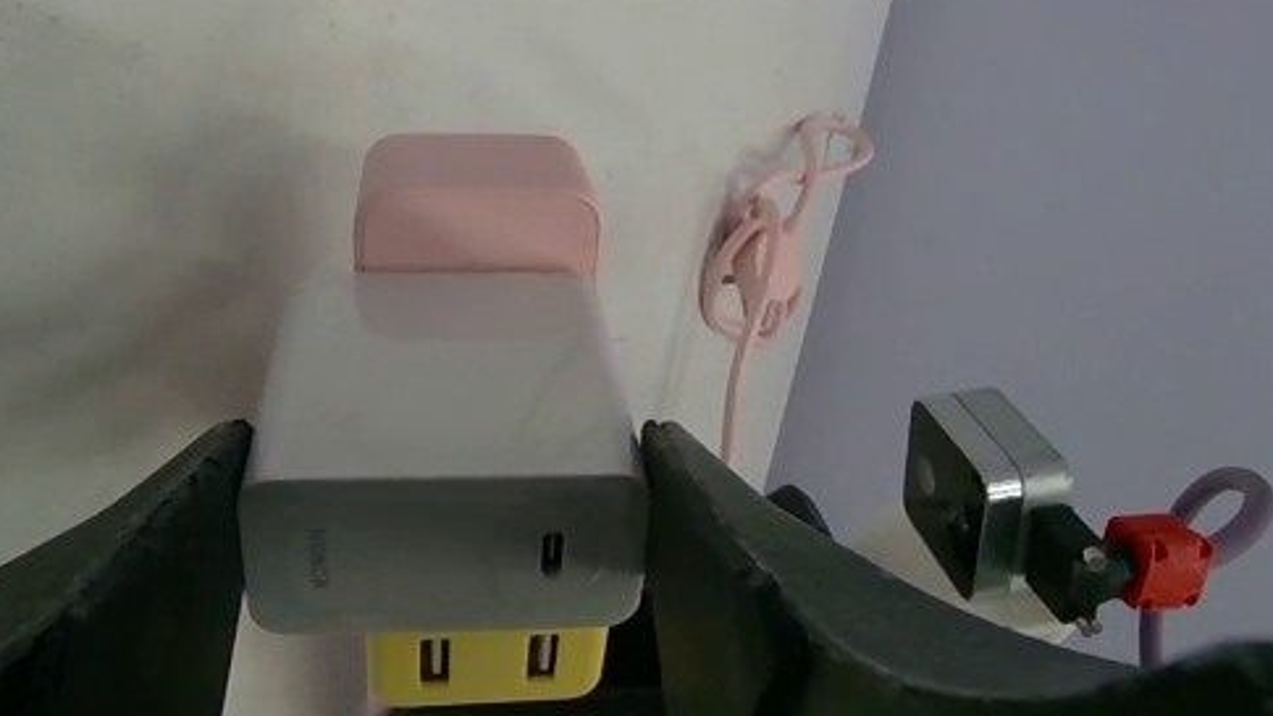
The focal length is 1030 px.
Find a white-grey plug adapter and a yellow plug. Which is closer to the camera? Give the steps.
White-grey plug adapter: pixel (444, 478), depth ≈ 12.6 cm
Yellow plug: pixel (468, 667), depth ≈ 16.8 cm
Depths: 12.6 < 16.8
Closer to the camera: white-grey plug adapter
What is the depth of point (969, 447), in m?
0.253
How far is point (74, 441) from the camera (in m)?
0.187
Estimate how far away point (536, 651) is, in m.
0.170
